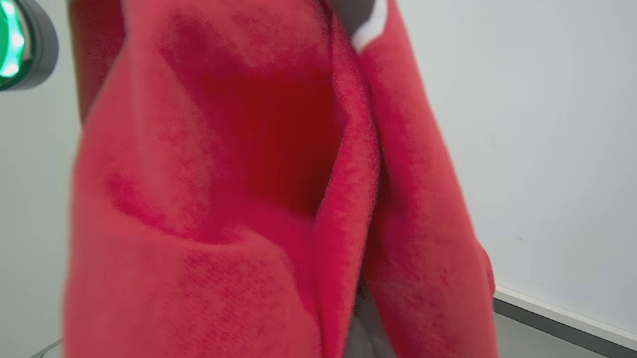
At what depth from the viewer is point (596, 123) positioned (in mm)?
447

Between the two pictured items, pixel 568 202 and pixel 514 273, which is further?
pixel 514 273

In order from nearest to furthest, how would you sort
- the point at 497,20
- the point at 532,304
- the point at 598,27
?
1. the point at 598,27
2. the point at 497,20
3. the point at 532,304

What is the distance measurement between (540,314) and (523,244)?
0.484 ft

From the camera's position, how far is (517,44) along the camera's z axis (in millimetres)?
487

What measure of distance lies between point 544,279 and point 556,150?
255 millimetres

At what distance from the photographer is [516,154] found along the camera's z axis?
536 millimetres

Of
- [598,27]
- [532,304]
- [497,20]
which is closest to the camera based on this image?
[598,27]

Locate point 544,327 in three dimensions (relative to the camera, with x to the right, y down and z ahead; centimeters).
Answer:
(44.5, 28.9, 57.6)

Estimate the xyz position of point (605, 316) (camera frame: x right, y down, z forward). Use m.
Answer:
(0.507, 0.239, 0.509)

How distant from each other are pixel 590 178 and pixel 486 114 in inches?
7.29

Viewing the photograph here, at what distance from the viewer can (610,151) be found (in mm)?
444

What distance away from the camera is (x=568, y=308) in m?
0.550

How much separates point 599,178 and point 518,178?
114 mm

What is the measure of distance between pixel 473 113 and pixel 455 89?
52mm

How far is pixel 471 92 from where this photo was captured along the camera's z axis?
0.557 meters

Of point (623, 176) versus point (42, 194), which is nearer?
point (623, 176)

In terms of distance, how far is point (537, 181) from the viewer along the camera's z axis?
527 millimetres

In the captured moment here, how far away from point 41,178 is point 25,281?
17.9 centimetres

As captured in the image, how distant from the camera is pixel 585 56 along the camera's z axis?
43.4 centimetres

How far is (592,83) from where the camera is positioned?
43.6cm

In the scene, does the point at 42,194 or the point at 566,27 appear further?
the point at 42,194

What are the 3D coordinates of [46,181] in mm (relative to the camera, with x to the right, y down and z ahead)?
(-452, 4, 546)
